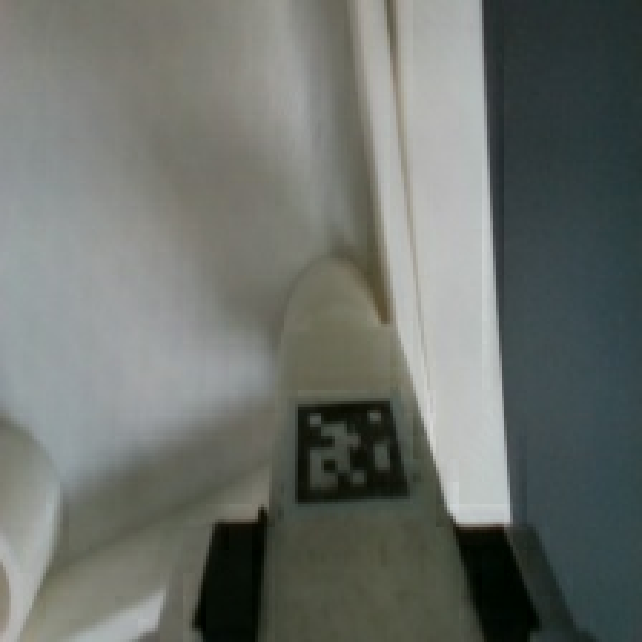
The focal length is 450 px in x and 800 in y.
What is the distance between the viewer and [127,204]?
0.153m

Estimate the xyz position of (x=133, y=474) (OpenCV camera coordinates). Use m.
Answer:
(-0.073, 0.034, 0.173)

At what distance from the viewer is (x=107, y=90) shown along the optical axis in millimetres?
145

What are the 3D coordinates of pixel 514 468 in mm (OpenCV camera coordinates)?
(76, 35, 184)

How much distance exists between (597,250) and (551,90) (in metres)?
0.040

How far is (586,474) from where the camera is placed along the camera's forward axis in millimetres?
188

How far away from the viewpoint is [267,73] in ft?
0.481

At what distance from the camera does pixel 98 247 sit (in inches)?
6.10

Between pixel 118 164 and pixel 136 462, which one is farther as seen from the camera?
pixel 136 462

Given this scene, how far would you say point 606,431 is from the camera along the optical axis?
7.25 inches

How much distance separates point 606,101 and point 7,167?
7.92 inches

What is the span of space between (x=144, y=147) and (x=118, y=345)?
4.2cm

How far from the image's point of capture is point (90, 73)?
14.4 centimetres

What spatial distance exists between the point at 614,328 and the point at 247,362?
140 mm

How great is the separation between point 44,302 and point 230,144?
72 mm

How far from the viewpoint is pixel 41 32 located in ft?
0.459

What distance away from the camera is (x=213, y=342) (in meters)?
0.164

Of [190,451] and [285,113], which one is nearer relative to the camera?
[285,113]

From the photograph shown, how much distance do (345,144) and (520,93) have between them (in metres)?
0.060

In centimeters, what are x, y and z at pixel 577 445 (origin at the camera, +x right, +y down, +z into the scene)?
(10.2, 3.0, 18.4)
